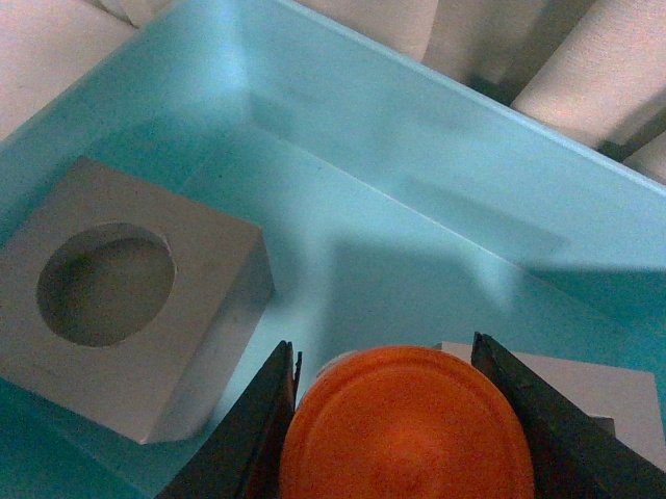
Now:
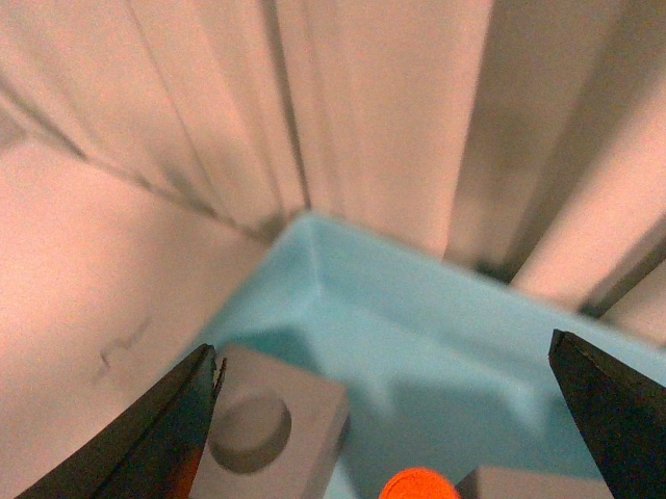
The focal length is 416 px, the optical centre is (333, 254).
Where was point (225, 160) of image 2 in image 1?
out of view
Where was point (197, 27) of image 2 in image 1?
out of view
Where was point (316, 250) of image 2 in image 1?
[240, 45]
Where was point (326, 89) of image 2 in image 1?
out of view
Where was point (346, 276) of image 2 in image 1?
[281, 91]
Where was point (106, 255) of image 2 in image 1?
out of view
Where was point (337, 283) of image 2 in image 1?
[270, 105]
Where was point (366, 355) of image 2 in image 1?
[304, 204]
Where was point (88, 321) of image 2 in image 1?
out of view
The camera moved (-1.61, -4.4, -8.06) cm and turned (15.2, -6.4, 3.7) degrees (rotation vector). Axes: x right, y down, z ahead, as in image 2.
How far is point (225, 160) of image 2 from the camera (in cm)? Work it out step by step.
Same point in image 1: out of view, so can't triangulate
Depth: about 34.5 cm
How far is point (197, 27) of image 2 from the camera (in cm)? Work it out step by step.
Same point in image 1: out of view, so can't triangulate
Depth: about 24.3 cm
